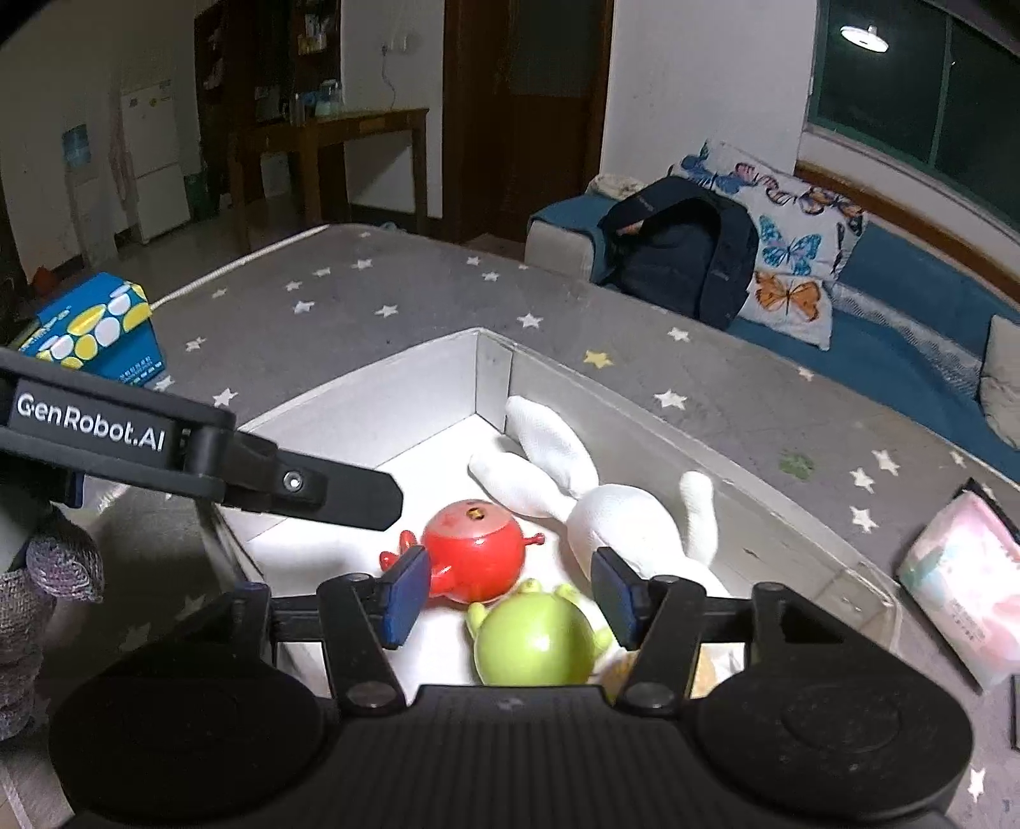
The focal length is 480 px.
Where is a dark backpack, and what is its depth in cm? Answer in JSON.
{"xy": [683, 249], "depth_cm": 107.9}
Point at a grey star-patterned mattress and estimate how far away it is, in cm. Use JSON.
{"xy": [383, 307], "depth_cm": 45.6}
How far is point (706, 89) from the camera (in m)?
1.30
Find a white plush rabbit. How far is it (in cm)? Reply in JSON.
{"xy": [625, 511], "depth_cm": 20.9}
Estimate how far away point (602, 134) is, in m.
1.64
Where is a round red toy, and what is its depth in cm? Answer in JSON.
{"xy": [475, 552], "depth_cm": 19.7}
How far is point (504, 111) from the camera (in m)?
2.01
